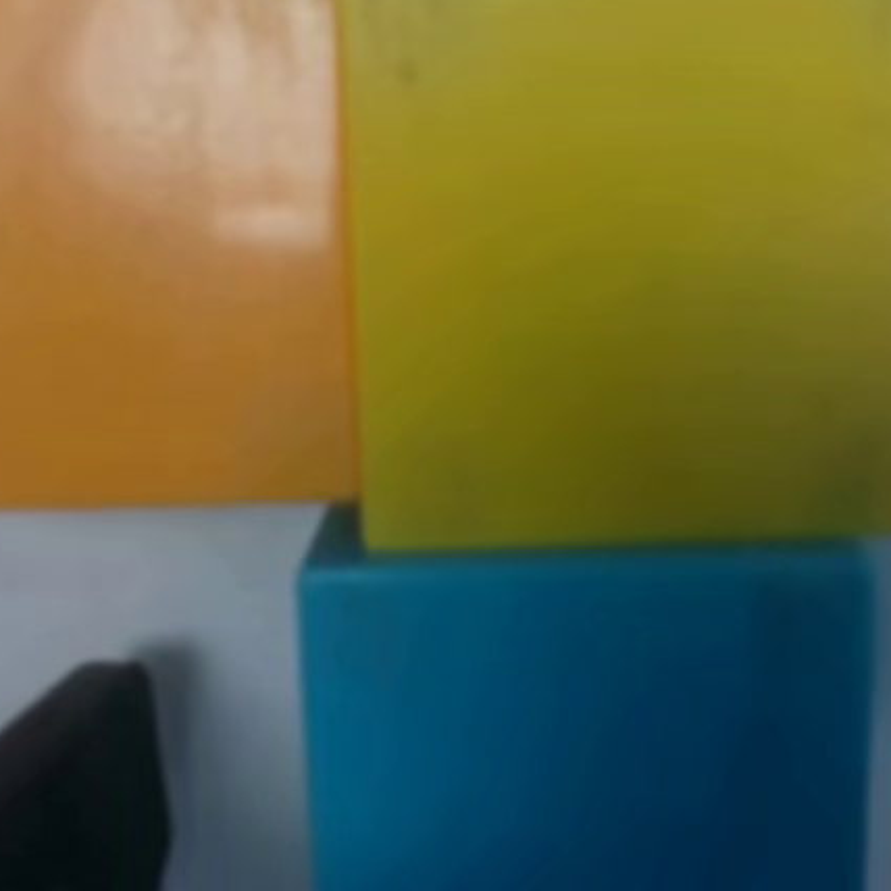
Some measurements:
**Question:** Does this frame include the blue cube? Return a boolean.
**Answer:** true

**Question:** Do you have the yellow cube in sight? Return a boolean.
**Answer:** true

